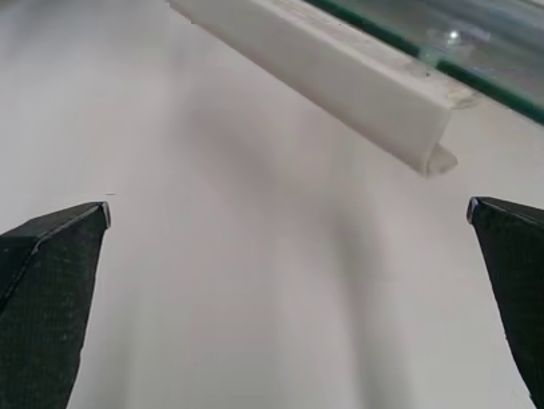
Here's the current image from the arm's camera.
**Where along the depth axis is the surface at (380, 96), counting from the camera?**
Approximately 128 millimetres.

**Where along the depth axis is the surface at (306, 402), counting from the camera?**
Approximately 154 millimetres.

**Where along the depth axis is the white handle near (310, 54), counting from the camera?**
Approximately 140 millimetres.

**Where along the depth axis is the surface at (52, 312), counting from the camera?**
Approximately 78 millimetres.

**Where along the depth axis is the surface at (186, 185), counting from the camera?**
Approximately 211 millimetres.

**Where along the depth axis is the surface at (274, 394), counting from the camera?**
Approximately 157 millimetres.

